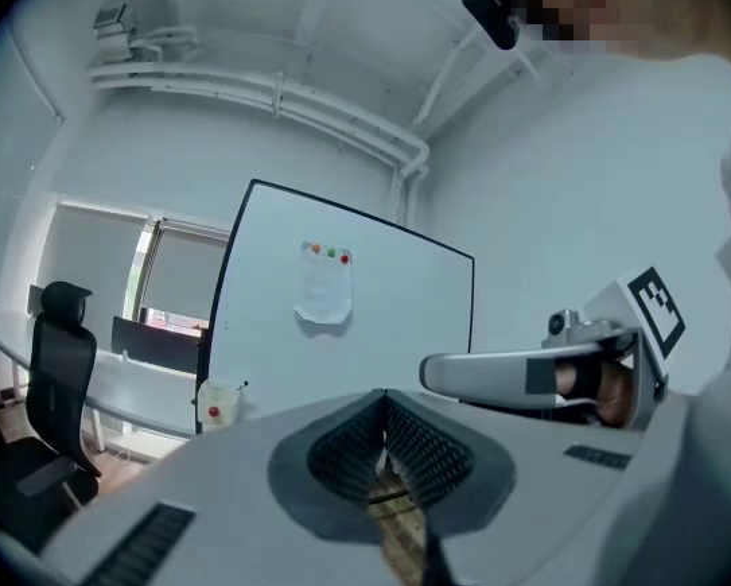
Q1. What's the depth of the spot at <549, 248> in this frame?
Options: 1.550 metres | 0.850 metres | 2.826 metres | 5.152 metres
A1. 0.850 metres

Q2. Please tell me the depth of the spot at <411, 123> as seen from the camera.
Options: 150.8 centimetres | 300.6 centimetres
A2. 150.8 centimetres

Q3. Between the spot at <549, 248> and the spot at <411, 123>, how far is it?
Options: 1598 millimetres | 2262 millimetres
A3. 1598 millimetres

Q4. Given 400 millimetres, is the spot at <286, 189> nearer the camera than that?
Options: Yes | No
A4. No

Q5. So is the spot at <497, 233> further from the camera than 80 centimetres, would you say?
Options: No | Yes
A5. Yes

